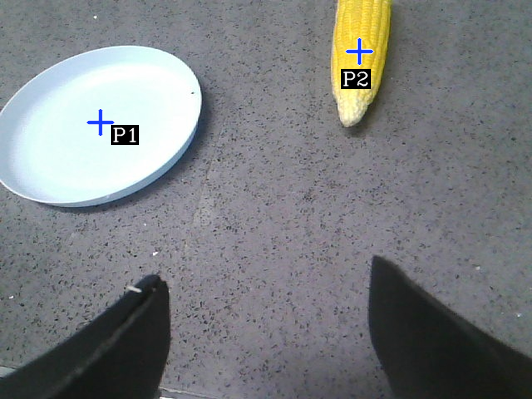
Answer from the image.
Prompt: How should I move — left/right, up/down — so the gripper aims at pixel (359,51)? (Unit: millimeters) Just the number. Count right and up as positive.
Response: [75, 58]

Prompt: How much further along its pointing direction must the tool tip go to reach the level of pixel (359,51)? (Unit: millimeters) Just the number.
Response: 264

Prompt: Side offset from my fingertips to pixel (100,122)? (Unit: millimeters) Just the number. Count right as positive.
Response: -154

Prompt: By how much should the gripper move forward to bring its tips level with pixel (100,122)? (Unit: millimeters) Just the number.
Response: 277

